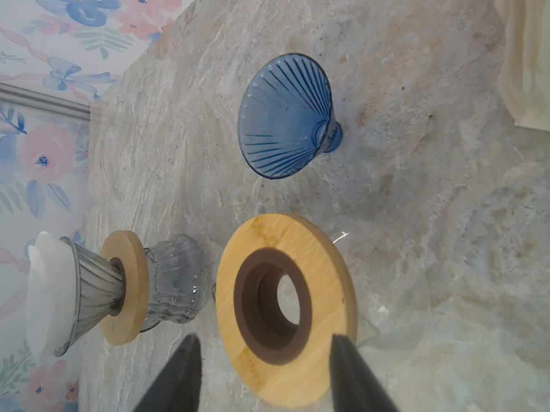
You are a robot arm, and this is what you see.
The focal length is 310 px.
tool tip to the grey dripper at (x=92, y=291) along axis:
16.3cm.
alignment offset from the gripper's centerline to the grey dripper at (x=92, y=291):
16.6cm to the left / 14.4cm down.
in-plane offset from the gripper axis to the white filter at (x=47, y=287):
19.3cm to the left / 12.0cm down.
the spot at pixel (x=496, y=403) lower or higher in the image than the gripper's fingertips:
Lower.
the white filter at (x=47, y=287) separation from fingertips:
27.0cm.
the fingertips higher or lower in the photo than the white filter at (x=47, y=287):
Lower.
